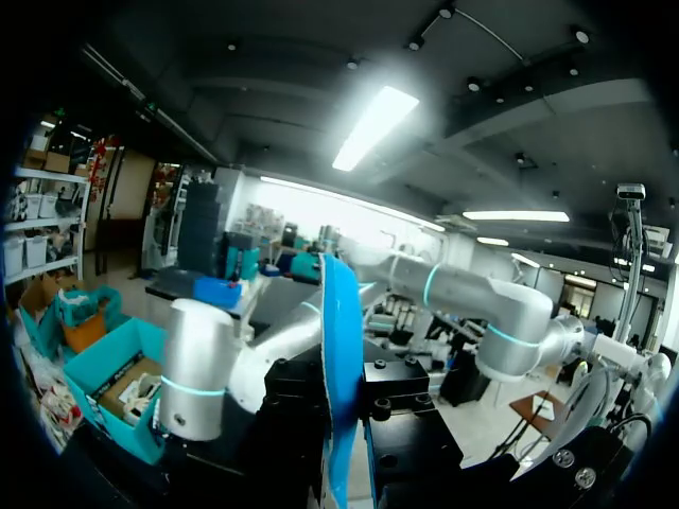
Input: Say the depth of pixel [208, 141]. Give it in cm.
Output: 319.7 centimetres.
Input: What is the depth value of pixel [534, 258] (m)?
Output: 4.590 metres.
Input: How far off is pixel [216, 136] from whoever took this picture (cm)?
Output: 332.4 centimetres.
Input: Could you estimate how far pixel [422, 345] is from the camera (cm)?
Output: 223.5 centimetres.
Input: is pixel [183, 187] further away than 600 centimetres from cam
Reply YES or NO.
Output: NO.
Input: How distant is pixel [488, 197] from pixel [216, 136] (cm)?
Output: 552.5 centimetres.
